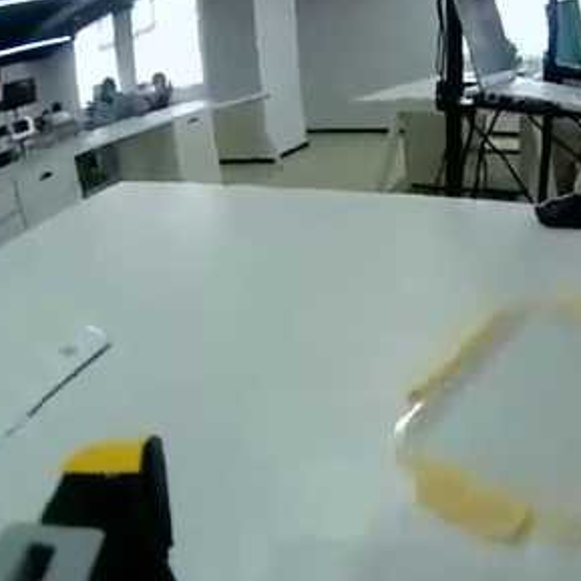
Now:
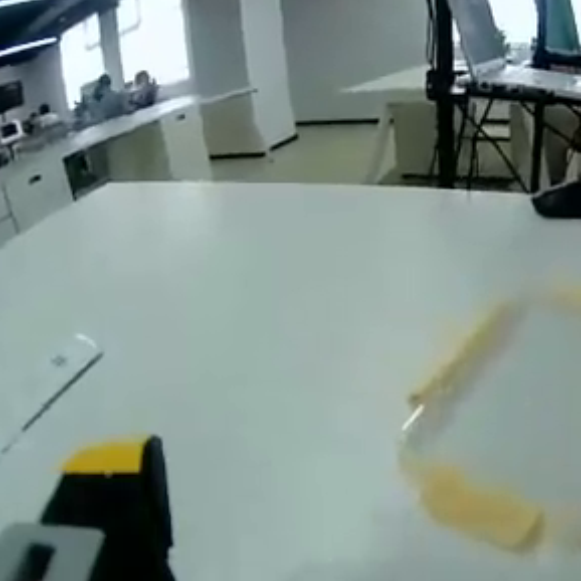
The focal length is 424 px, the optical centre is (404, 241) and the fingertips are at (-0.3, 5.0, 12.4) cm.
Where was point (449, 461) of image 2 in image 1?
[447, 457]
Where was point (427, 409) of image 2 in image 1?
[425, 405]
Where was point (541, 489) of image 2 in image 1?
[535, 489]
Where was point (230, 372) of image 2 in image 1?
[233, 368]
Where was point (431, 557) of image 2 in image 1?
[424, 547]
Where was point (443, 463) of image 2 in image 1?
[441, 459]
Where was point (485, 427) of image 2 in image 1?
[481, 424]
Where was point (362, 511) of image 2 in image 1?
[358, 502]
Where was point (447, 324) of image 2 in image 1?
[448, 328]
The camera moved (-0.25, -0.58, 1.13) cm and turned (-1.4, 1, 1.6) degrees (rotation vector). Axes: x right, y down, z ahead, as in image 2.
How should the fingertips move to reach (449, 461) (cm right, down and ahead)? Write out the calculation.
In image 1: (447, 457)
Lens distortion: too large to triangulate
Depth ≈ 22.5 cm
Right of the camera ≈ 2.6 cm
Down from the camera ≈ 12.9 cm
From the fingertips = (right, down, depth) - fingertips = (2.6, 12.9, 22.5) - (-0.3, 5.0, 12.4) = (2.9, 7.9, 10.1) cm
Would closing now pinch that exact spot? no
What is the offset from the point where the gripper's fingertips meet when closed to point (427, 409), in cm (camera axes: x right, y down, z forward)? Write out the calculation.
In image 1: (425, 405)
Lens distortion: small
Without the rotation = (425, 405) rotated by (1.4, -1, -1.6) degrees = (422, 393)
Shift in y = 393 - 409 = -16 px
Pixels from centre = 393 - 241 = 152 px
Depth = (focal length * move down - pixels from centre * move ahead) / shift = (424 * (-0.58) - 152 * 1.13) / (-16) = (-245.92 - 171.76) / (-16) = -417.68 / (-16) = 26.1 cm
Right of the camera ≈ 1.5 cm
Down from the camera ≈ 10.9 cm
From the fingertips = (right, down, depth) - fingertips = (1.5, 10.9, 26.1) - (-0.3, 5.0, 12.4) = (1.8, 5.9, 13.7) cm
Would closing now pinch that exact spot? no
